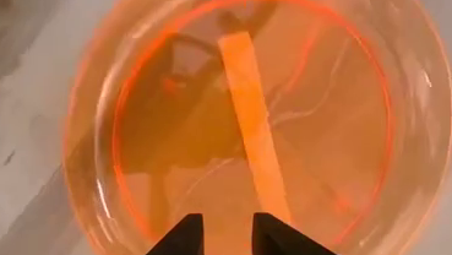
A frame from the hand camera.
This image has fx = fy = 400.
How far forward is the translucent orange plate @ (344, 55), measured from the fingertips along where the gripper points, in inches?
About 2.9 in.
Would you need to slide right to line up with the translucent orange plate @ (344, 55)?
Yep.
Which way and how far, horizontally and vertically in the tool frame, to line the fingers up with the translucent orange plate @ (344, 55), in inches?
2.1 in to the right; 1.6 in up.
